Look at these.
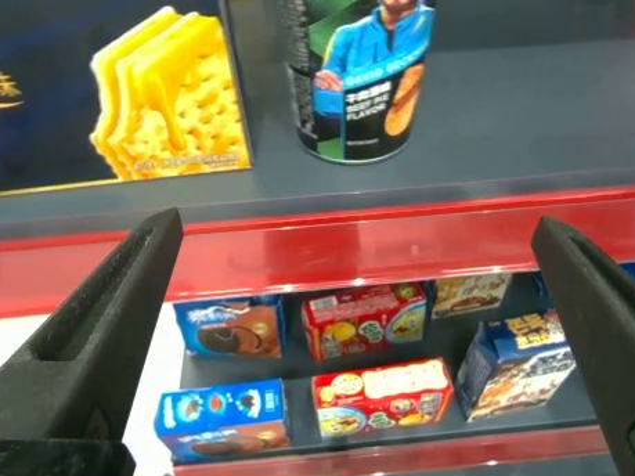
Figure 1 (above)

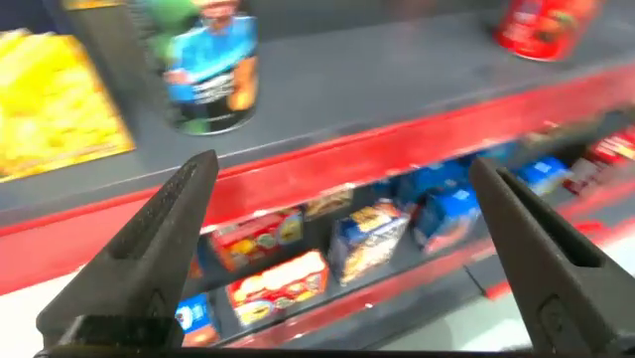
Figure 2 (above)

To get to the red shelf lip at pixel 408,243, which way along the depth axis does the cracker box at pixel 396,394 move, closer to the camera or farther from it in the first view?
Closer
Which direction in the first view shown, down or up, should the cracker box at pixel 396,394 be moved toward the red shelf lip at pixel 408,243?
Up
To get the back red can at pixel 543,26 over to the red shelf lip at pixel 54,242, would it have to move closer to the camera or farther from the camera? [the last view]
Closer
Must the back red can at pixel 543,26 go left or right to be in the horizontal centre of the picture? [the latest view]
Left
